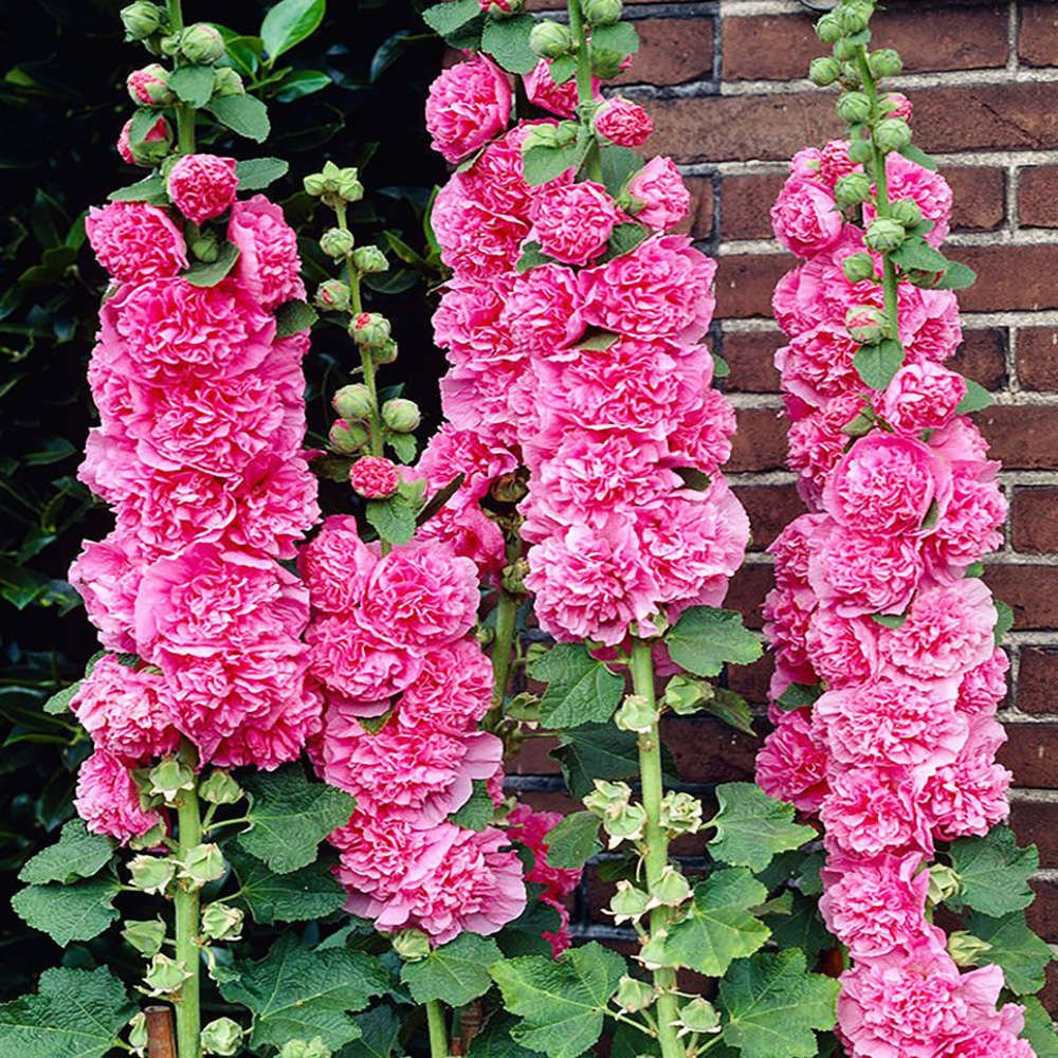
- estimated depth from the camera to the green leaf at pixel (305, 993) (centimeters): 159.4
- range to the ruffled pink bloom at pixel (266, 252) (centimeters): 154.3
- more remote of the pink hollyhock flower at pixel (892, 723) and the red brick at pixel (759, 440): red brick
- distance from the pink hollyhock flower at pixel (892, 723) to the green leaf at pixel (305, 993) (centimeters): 43.5
